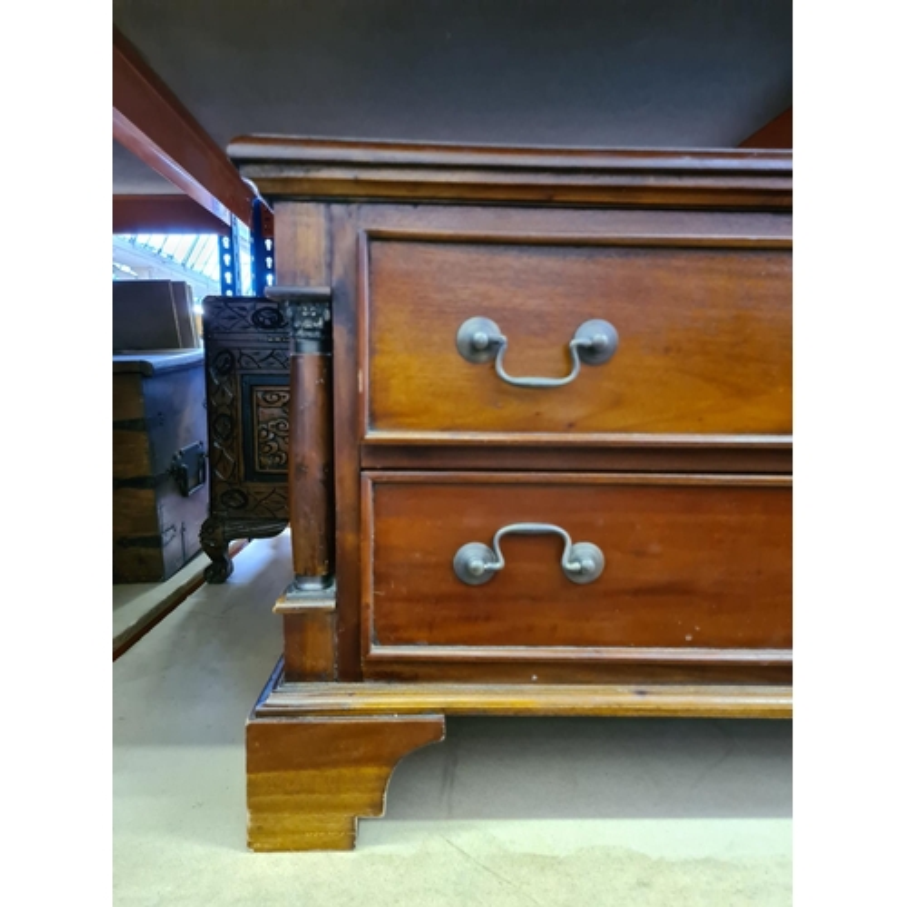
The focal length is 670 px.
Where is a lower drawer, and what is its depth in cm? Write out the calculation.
Location: (555, 585)
Edges: (363, 566), (788, 570)
Span in the image = √((788 - 363)² + (570 - 566)²) = 425 px
Real span ≈ 32.9 cm
Depth = focal length × real span / span in the image = 670 × 32.9 / 425 = 51.9 cm
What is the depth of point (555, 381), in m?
0.491
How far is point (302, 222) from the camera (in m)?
0.493
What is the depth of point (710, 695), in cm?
52.4
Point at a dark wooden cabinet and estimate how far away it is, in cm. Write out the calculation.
Location: (521, 448)
Edges: (347, 846), (619, 155)
Span in the image = √((619 - 347)² + (846 - 155)²) = 743 px
Real span ≈ 56.0 cm
Depth = focal length × real span / span in the image = 670 × 56.0 / 743 = 50.5 cm
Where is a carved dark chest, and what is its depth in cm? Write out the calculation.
Location: (245, 423)
Edges: (224, 579), (249, 300)
Span in the image = √((249 - 224)² + (579 - 300)²) = 280 px
Real span ≈ 41.8 cm
Depth = focal length × real span / span in the image = 670 × 41.8 / 280 = 100.0 cm
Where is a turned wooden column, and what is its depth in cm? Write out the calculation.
Location: (311, 436)
Edges: (307, 287), (314, 592)
Span in the image = √((314 - 307)² + (592 - 287)²) = 305 px
Real span ≈ 23.0 cm
Depth = focal length × real span / span in the image = 670 × 23.0 / 305 = 50.5 cm
